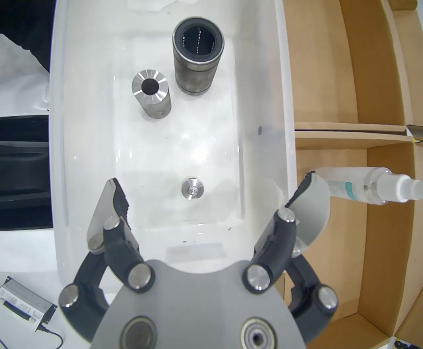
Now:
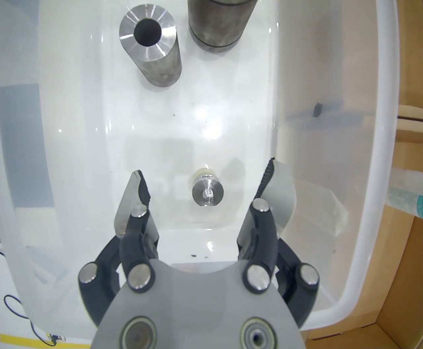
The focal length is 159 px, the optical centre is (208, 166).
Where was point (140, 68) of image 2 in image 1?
[144, 107]
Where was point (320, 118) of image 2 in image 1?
[262, 135]
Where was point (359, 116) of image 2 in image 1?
[277, 131]
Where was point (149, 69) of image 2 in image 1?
[150, 108]
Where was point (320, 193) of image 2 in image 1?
[267, 182]
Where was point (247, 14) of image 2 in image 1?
[211, 74]
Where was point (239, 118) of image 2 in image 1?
[213, 138]
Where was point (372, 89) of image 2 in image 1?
[280, 115]
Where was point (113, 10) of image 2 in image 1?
[122, 67]
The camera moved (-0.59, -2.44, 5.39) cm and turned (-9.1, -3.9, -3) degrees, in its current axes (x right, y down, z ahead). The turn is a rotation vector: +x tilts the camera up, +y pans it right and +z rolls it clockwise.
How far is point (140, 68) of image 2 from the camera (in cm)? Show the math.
Match in image 1: (144, 107)
Lens distortion: small
With the camera's turn undone = (144, 107) rotated by (9.1, 3.9, 3) degrees = (156, 75)
Parallax in x = 156 - 140 = 16 px
Pixels from centre = 156 - 208 = -52 px
Depth = (focal length × move right - pixels from centre × move ahead) / parallax = (159 × (-0.59) - (-52) × 5.39) / 16 = (-93.81 - (-280.28)) / 16 = 186.47 / 16 = 11.7 cm
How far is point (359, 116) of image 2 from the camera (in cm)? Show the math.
Match in image 1: (277, 131)
Lens distortion: too large to triangulate
Depth ≈ 7.9 cm
